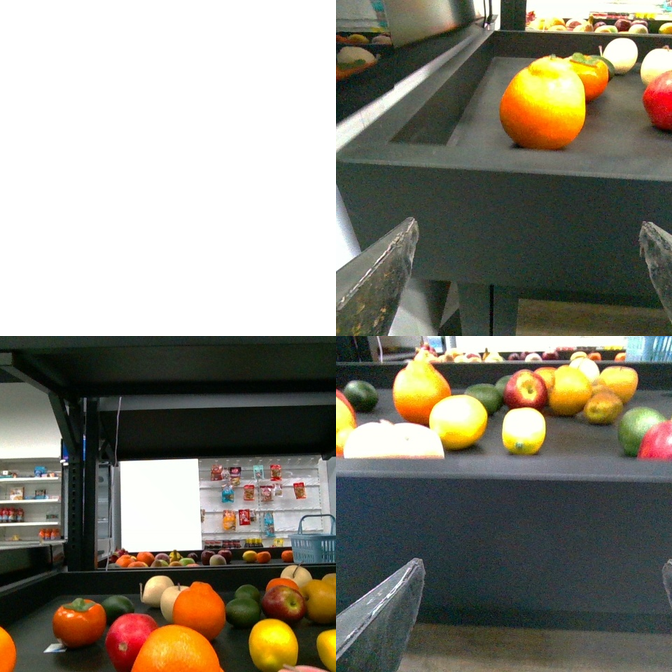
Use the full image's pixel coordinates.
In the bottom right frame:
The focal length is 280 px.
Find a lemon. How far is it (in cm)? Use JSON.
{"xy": [523, 430], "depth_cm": 34.8}
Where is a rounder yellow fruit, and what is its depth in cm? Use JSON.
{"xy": [457, 421], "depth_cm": 35.8}
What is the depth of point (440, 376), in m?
0.468
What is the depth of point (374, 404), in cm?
55.8
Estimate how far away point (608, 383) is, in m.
0.564
